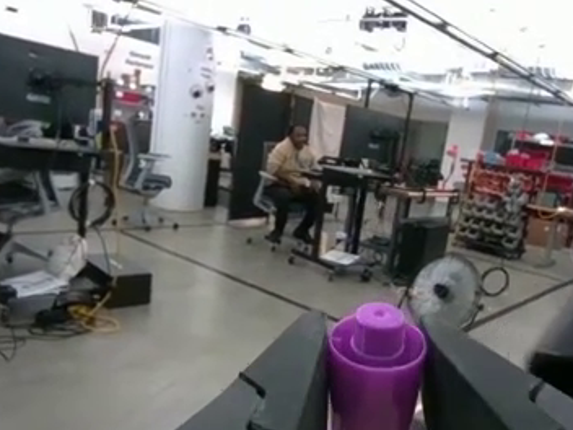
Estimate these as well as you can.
How far do you reckon the purple marker located at (362, 421) is from the surface at (116, 20), in metres? Reply in plain English. Close to 6.48 meters.
Give the depth of the surface at (323, 194) relative to the camera. In metres, please. Reply in plain English. Somewhere near 4.89 meters.
What's the spatial distance between the surface at (323, 194) and the surface at (186, 228), in metres? Reply in plain English. Somewhere around 1.76 meters.
Is the separation between the surface at (88, 217) and the camera under 2 meters? no
